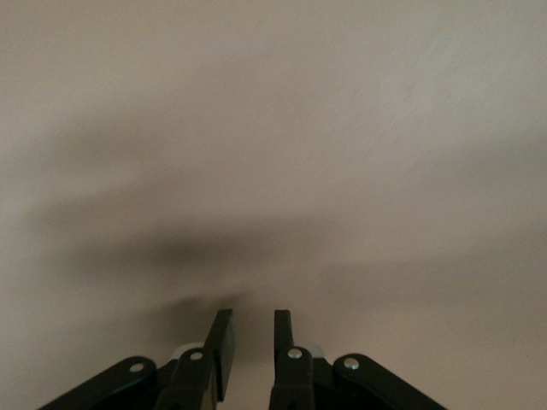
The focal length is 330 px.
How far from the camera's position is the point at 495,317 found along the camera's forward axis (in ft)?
0.749

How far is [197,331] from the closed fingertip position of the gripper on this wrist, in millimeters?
110

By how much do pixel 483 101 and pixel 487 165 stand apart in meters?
0.042

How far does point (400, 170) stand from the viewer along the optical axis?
0.737 feet

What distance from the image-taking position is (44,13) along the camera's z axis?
0.240 m

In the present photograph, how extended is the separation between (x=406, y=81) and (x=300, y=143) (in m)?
0.081

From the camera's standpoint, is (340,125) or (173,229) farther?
(173,229)

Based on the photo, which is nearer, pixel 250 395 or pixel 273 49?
pixel 273 49

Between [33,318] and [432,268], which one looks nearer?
[432,268]

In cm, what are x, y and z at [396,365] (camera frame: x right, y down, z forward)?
(8.8, 11.6, 24.0)

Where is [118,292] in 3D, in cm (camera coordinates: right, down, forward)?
(-12.3, 6.8, 25.8)

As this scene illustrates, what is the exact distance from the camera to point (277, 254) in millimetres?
241

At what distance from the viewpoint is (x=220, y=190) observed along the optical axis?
0.240 metres

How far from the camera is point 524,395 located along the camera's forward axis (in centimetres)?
23.2

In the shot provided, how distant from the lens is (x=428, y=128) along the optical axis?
0.220 metres

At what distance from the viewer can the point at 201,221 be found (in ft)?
0.801

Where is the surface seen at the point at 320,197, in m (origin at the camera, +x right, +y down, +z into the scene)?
(0.031, -0.006, 0.233)

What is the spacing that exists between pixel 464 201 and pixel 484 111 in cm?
6.0

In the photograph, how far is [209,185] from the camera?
241 millimetres

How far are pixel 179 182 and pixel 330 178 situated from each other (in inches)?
4.32

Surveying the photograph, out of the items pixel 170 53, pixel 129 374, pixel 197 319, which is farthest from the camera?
pixel 197 319

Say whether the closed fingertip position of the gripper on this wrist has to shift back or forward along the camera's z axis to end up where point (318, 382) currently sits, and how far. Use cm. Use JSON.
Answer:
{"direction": "back", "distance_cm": 5.6}

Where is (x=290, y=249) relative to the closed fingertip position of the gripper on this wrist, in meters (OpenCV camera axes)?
(0.021, -0.028, 0.075)

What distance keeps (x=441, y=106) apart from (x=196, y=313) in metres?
0.229

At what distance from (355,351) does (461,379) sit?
78 mm

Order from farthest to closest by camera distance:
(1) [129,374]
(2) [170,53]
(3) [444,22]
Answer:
(2) [170,53] → (3) [444,22] → (1) [129,374]

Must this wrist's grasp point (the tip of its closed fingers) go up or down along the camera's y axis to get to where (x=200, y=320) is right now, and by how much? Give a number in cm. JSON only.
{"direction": "down", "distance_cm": 2.8}
